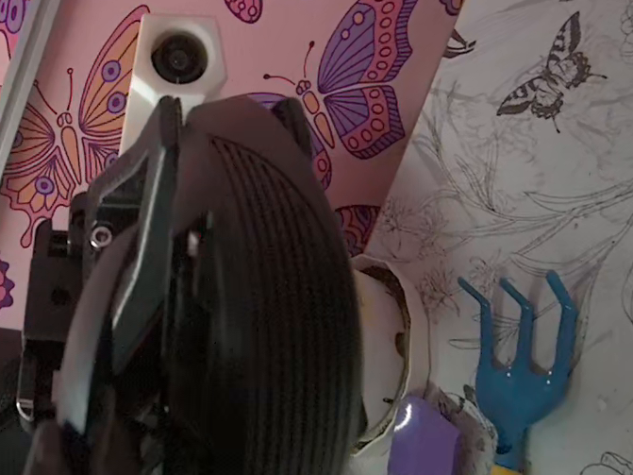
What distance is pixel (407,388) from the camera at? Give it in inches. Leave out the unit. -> 23.4
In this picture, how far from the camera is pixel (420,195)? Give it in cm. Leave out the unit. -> 66.9
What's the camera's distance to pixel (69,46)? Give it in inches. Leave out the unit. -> 24.0
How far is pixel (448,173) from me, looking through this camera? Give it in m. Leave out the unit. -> 0.640
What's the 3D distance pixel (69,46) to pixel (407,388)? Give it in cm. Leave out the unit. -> 41.8
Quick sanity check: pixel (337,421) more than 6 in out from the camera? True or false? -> False.
